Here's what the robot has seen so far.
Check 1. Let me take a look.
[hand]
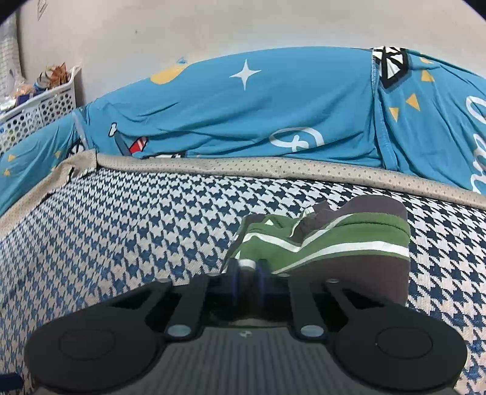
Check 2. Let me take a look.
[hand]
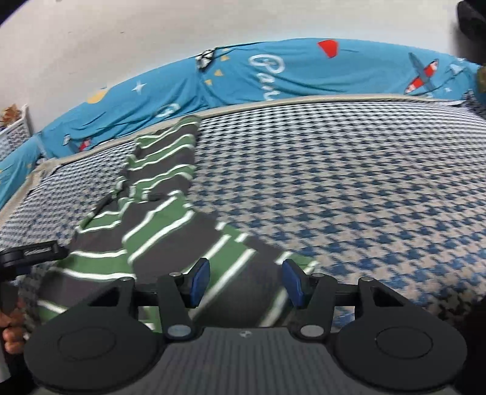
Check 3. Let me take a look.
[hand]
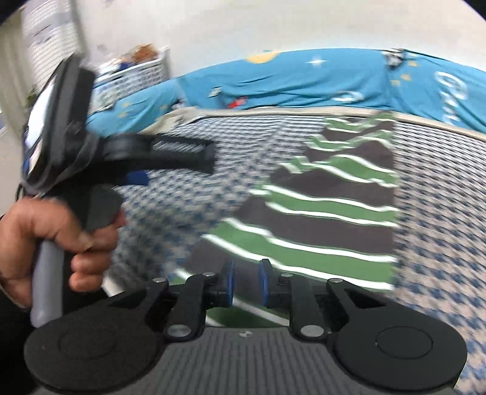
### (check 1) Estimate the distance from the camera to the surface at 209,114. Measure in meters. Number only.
0.327

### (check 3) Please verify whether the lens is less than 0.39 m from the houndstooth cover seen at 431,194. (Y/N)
Y

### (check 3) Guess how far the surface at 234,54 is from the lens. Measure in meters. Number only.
0.647

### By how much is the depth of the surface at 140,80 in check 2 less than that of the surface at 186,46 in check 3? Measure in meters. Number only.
0.189

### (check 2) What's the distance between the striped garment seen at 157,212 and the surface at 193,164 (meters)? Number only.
0.125

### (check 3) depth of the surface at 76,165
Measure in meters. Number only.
0.114

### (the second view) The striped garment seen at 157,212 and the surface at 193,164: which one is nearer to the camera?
striped garment seen at 157,212

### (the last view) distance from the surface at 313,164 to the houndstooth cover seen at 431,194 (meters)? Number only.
0.179

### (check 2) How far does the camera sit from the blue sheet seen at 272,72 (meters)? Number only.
0.482

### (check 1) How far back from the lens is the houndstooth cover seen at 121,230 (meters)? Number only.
0.255

